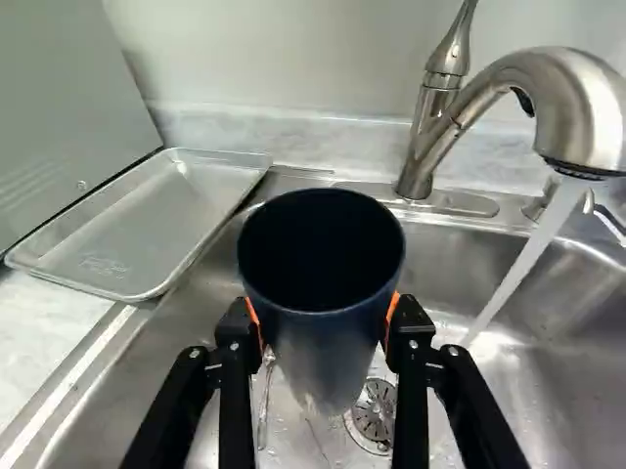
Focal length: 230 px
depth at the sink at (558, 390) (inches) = 12.8
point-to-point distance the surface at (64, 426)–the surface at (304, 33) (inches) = 20.6
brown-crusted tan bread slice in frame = false
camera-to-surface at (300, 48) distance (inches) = 14.0
